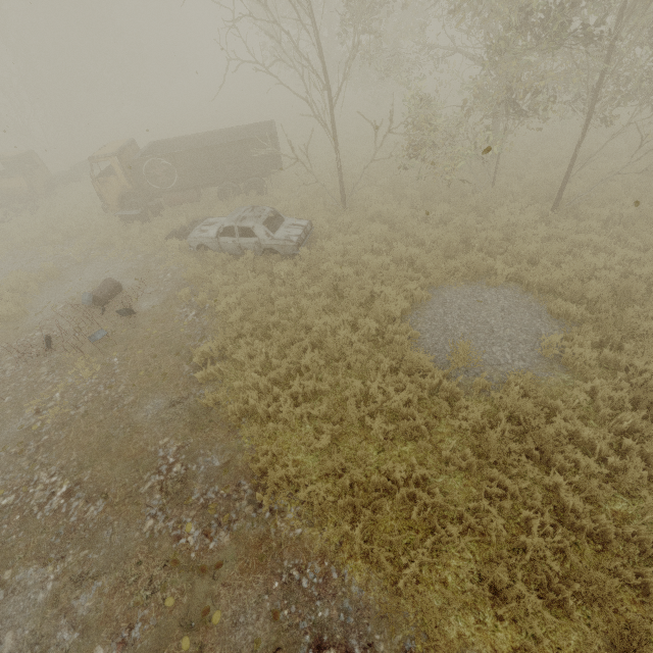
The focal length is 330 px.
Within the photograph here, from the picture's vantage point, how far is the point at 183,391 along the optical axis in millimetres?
7527

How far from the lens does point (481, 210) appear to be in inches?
441

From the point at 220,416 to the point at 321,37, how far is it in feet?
87.4

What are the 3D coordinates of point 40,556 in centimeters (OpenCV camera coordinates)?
(-471, 379, 538)

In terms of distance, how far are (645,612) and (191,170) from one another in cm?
1722

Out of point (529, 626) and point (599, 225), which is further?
point (599, 225)

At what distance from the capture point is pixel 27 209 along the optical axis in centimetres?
1697

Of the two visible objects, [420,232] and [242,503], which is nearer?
[242,503]

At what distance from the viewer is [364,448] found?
6.00 metres

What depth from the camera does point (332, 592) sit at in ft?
15.0

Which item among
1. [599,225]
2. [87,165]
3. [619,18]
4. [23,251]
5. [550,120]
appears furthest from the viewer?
[87,165]

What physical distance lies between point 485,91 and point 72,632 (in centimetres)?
1725

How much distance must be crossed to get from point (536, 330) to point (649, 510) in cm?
384

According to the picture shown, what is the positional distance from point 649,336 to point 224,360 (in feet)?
29.2

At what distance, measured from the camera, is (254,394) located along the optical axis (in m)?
6.90

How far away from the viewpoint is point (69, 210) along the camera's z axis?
1703 cm

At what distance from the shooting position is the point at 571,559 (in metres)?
4.43

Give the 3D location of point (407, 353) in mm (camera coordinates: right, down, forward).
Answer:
(1659, 553, 6680)

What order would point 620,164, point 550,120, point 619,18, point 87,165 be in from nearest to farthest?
1. point 619,18
2. point 620,164
3. point 550,120
4. point 87,165

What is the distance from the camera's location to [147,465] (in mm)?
6301

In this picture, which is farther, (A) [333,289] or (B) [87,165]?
(B) [87,165]

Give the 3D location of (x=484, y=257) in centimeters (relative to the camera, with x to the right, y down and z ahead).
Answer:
(456, -199, 945)

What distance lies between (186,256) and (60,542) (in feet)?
29.6
